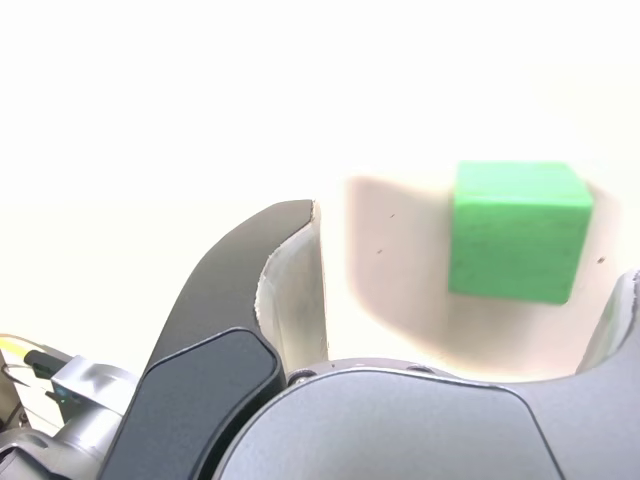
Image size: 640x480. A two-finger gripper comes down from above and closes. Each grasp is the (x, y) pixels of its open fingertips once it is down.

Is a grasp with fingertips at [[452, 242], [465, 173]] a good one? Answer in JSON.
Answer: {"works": false, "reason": "too_narrow"}

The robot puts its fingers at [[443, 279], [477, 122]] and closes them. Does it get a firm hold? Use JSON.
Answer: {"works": true}

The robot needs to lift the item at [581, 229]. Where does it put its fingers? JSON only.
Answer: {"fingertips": [[424, 209], [599, 221]]}

